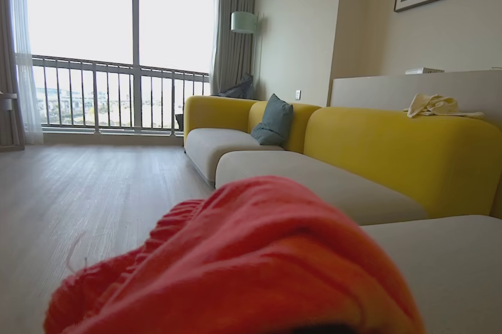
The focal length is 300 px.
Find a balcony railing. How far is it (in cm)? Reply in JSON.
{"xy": [96, 95], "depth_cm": 323.2}
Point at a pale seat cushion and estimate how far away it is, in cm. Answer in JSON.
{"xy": [372, 204], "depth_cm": 97.5}
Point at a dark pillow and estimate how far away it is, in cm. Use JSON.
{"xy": [271, 132], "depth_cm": 200.1}
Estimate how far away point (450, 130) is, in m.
1.006
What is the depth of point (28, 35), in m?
2.765
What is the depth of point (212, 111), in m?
2.810
